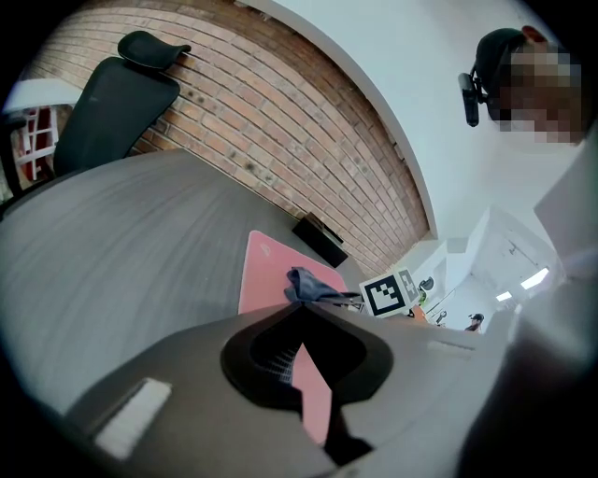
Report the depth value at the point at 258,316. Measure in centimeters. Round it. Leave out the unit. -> 8
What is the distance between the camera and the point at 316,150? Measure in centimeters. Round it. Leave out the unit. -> 59
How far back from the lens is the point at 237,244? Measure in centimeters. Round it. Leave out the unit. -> 30
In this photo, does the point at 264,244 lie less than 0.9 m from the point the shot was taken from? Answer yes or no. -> yes
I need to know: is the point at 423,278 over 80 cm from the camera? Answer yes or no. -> yes
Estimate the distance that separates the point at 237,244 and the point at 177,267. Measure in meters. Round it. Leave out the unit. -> 0.14
